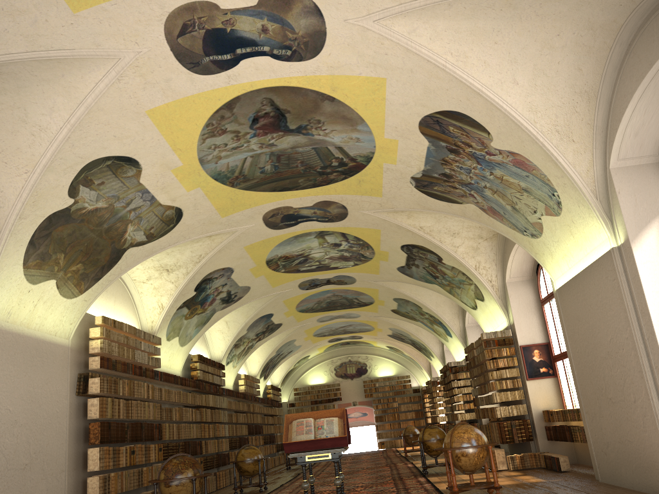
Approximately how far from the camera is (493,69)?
9.03 meters

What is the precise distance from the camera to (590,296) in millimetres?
10800

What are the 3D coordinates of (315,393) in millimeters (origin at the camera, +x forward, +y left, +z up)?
(40952, 993, -9689)

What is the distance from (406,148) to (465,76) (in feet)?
9.76

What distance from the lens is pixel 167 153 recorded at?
1134 centimetres

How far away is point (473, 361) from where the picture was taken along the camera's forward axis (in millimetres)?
18618

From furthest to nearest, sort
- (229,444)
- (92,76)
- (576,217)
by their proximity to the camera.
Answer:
(229,444), (576,217), (92,76)

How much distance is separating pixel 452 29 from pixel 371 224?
28.8 feet

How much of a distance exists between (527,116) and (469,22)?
6.57ft

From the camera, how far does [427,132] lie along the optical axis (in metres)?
11.1

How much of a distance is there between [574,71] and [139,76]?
22.6 ft

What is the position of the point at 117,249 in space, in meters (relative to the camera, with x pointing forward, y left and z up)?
(13.22, 4.91, 0.21)

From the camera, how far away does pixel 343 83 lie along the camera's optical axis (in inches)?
398

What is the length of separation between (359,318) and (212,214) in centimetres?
1859

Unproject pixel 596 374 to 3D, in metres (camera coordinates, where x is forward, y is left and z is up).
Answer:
(10.95, -5.13, -2.22)

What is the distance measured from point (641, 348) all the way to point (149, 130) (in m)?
9.20

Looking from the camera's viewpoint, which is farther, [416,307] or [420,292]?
[416,307]

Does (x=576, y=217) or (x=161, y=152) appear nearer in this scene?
(x=576, y=217)

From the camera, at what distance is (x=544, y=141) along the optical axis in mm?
9596

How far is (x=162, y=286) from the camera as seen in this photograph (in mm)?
17241

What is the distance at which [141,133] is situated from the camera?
1045 centimetres

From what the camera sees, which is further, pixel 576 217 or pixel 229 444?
pixel 229 444

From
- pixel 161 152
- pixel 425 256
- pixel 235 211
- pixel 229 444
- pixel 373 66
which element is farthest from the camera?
pixel 229 444
